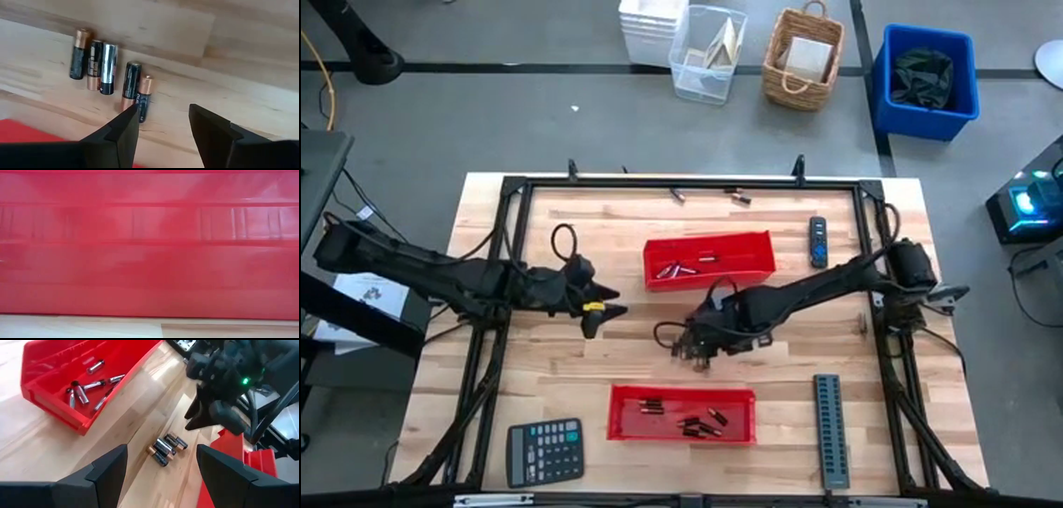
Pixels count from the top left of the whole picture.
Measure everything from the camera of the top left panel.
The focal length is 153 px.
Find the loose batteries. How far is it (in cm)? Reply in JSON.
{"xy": [108, 75], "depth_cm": 14.2}
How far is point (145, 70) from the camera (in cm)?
14.5
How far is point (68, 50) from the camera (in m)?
0.154
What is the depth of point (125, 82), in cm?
14.5
